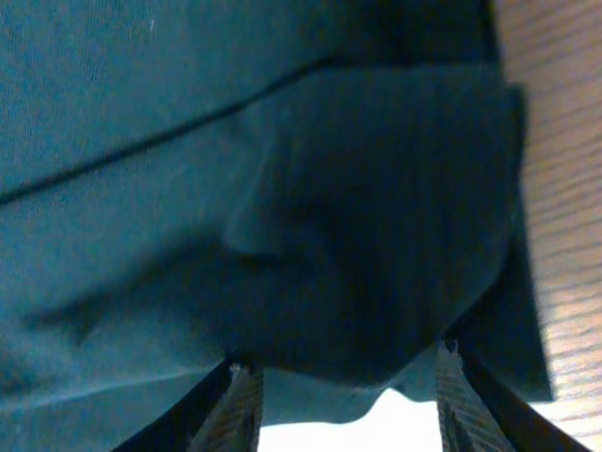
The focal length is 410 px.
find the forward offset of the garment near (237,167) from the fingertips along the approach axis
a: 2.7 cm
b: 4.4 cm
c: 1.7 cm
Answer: b
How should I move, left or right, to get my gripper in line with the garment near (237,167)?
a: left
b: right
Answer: a
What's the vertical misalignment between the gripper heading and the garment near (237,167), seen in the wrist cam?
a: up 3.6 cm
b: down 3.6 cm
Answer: a
